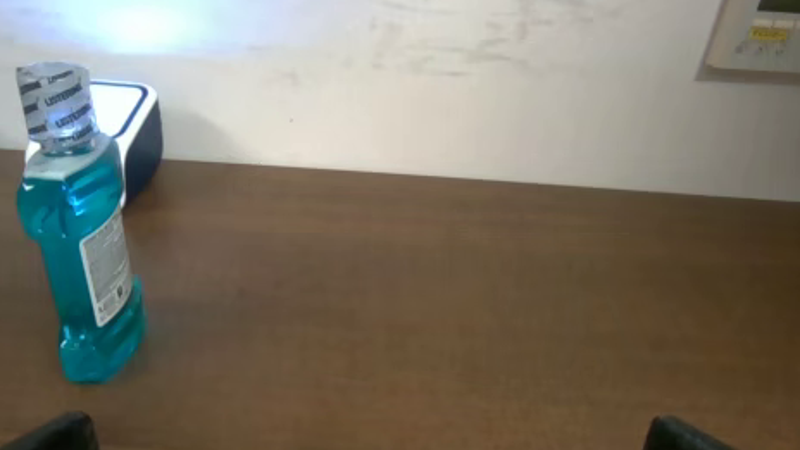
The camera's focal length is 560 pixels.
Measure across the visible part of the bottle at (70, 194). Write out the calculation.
Physical size ≈ 17.7 cm
Opposite edges: (49, 63), (101, 382)
Size in the image = √((101 - 49)² + (382 - 63)²) = 323 px
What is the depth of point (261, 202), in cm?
55.3
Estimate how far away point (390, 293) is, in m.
0.43
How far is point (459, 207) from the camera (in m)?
0.57
